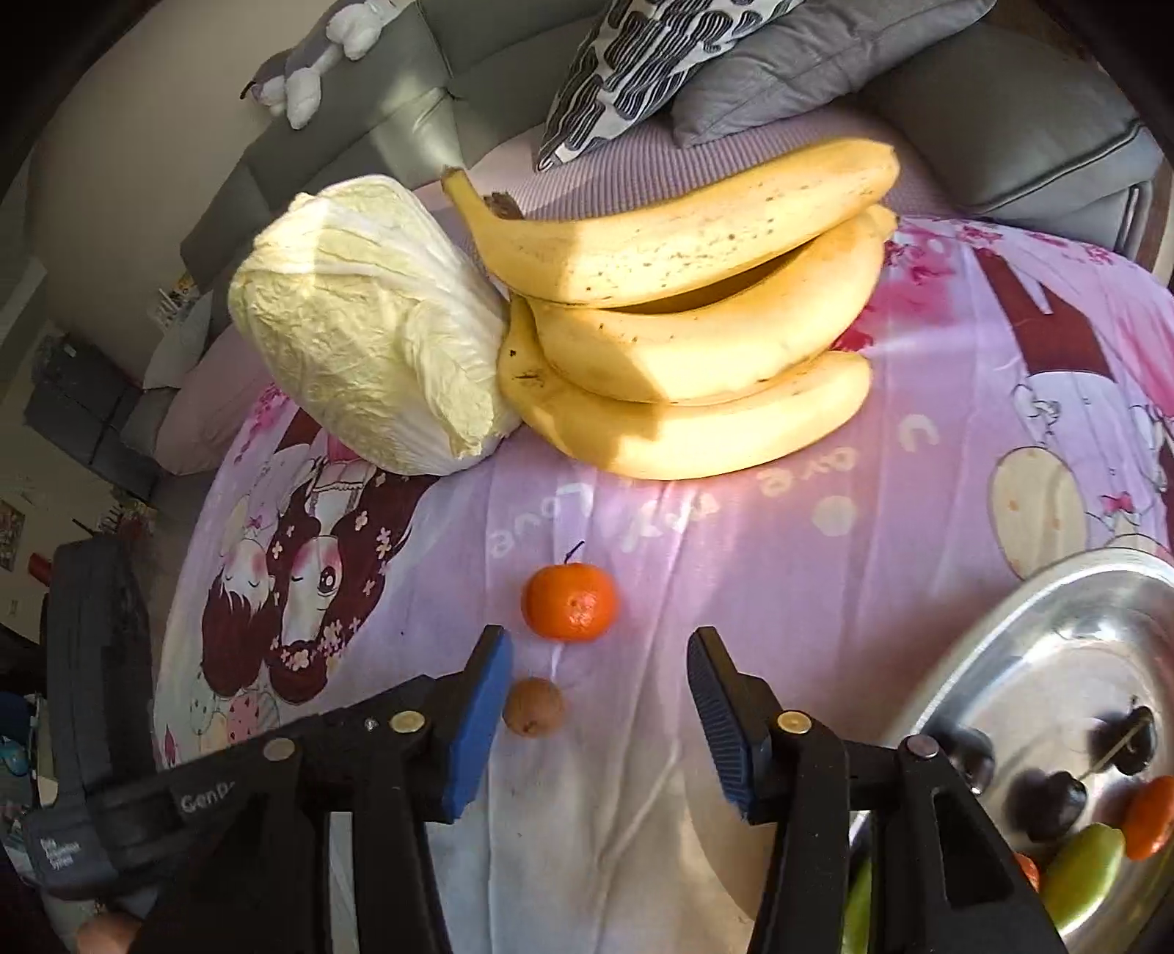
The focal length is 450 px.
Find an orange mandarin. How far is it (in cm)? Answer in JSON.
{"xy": [571, 601], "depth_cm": 16.5}
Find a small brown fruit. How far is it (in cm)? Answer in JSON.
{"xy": [533, 706], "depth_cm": 16.2}
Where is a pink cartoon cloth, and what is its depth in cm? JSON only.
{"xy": [734, 573], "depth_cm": 17.1}
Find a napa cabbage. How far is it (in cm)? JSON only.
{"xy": [366, 323], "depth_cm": 13.4}
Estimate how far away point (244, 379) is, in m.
0.676
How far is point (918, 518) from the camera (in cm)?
14.5
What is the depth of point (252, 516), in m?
0.333
